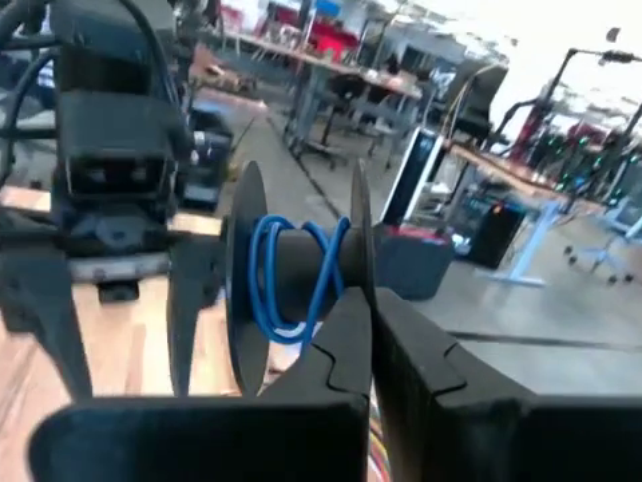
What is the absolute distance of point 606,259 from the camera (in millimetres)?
4358

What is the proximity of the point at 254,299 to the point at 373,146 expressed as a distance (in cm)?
521.0

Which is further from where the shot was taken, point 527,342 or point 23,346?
point 527,342

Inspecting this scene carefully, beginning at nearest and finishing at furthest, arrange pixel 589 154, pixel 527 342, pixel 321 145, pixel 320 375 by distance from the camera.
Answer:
pixel 320 375
pixel 527 342
pixel 589 154
pixel 321 145

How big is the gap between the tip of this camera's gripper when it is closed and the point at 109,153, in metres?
0.15

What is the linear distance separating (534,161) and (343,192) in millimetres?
1669

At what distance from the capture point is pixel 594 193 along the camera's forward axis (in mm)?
3287

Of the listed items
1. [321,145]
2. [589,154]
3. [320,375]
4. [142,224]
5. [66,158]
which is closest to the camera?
[320,375]

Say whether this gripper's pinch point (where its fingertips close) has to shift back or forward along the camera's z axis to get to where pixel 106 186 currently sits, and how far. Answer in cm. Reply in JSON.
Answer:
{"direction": "forward", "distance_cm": 10.9}

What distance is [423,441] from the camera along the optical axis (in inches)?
2.54

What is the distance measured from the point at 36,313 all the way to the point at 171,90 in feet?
0.46

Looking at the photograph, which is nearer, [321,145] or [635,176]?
[635,176]

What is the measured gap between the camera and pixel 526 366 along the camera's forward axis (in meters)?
2.33

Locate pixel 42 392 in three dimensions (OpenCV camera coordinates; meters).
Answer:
(-0.274, 0.149, 0.424)

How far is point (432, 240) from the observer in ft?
8.11

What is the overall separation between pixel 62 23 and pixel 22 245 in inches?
4.59

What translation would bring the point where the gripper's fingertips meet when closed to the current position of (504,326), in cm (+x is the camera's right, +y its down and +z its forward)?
(114.3, 51.4, 257.1)

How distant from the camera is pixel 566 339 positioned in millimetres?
2761

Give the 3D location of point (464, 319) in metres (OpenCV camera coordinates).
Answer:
(0.876, 0.475, 2.608)

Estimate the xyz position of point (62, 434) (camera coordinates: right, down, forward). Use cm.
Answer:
(-2.0, 1.5, 3.4)

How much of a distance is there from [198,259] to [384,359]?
16.9cm

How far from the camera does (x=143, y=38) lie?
23.4 cm

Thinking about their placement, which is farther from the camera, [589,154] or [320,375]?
[589,154]

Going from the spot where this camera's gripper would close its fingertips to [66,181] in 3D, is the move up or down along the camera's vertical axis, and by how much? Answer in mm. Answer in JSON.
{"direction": "up", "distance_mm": 47}

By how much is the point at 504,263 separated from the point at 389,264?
152.7cm

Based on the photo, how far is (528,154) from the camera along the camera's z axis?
3439mm

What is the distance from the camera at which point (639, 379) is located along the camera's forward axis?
257.9cm
